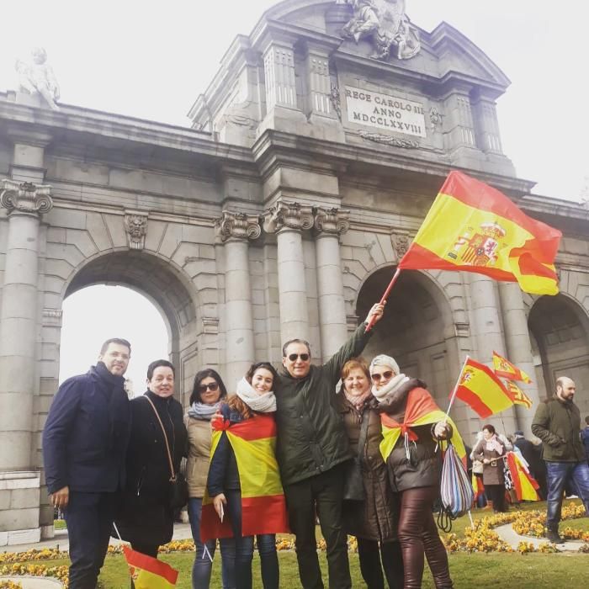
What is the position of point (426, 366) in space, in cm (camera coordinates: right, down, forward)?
(408, 223, 1984)

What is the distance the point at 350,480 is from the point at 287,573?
2596 millimetres

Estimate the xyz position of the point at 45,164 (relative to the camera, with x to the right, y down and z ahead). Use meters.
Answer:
(-5.91, -3.09, 15.21)

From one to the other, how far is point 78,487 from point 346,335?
37.2 ft

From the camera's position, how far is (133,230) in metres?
15.7

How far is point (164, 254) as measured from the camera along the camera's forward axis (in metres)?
16.1

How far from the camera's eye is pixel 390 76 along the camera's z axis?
1964 cm

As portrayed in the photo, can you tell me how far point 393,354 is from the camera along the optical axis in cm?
2148

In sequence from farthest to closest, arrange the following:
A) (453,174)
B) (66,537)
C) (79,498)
1. (66,537)
2. (453,174)
3. (79,498)

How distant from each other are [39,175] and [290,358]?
1073 cm

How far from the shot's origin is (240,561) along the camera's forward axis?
599cm

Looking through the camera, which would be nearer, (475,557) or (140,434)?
(140,434)

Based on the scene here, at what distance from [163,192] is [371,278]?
6.68m

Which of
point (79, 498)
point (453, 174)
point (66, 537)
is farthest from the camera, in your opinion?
point (66, 537)

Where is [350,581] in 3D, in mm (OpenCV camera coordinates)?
(502, 2576, 5734)

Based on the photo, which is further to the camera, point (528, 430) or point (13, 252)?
point (528, 430)

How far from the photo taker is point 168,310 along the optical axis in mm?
17953

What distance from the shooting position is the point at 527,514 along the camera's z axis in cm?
1203

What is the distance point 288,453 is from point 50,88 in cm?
1292

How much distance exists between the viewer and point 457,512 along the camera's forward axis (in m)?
5.72

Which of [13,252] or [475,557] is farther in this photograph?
[13,252]

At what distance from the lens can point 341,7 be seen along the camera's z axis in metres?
19.3

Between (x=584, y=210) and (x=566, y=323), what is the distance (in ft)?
13.7
